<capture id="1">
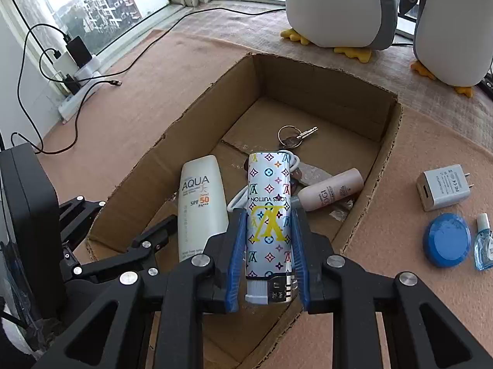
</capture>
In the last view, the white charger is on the right.
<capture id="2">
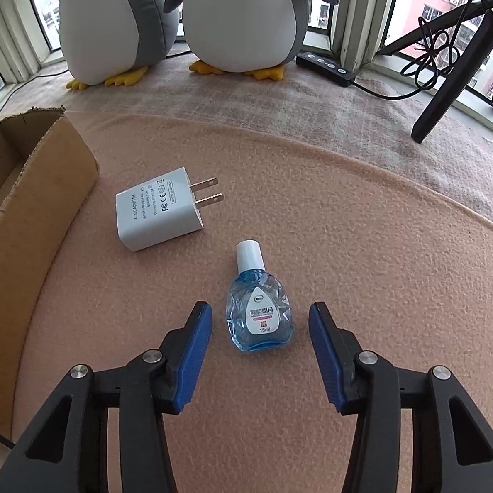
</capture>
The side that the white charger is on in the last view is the left.
